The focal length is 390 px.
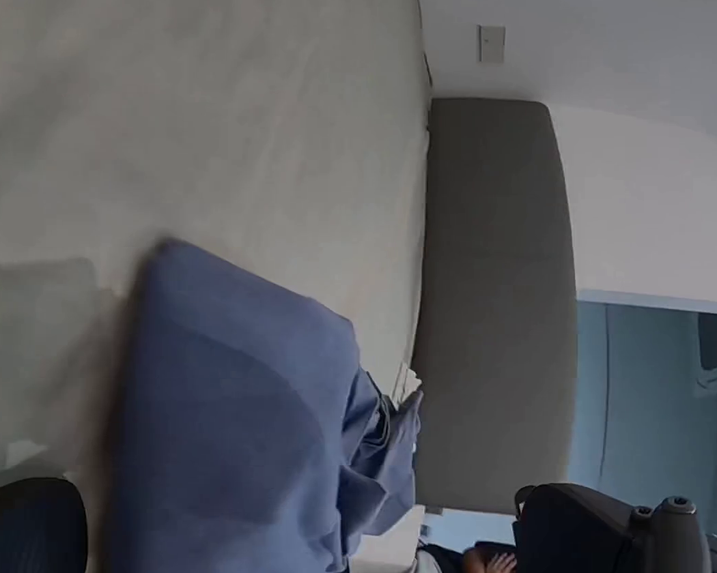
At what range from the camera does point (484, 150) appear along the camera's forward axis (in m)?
1.335

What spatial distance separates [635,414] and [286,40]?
633.7 centimetres

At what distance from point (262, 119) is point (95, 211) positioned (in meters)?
0.109

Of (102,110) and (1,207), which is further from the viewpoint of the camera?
(102,110)

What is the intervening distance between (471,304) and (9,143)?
1.147 meters

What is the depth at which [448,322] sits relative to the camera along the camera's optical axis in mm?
1117

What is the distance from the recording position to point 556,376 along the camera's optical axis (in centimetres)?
99.9

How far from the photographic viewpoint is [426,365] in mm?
1081

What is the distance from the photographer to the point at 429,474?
37.82 inches

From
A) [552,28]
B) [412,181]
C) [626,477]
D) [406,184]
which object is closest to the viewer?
[406,184]

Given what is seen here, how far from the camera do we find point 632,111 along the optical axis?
133.0cm

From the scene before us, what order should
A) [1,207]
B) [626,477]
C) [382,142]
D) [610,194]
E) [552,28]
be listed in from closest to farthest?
[1,207] < [382,142] < [552,28] < [610,194] < [626,477]

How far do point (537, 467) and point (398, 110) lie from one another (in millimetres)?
933

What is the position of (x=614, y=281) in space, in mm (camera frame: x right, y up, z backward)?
(860, 20, -1138)

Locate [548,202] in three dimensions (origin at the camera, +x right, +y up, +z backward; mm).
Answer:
(646, 280, -1209)

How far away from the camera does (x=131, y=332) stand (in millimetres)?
106

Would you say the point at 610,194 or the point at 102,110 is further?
the point at 610,194

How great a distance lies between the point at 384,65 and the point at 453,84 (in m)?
1.158

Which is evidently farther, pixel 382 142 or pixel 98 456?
pixel 382 142

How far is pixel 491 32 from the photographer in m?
1.185

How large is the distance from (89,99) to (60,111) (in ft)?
0.033

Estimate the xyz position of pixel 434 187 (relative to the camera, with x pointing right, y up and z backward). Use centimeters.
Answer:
(26.7, 33.8, -130.6)

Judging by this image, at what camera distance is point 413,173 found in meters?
0.872
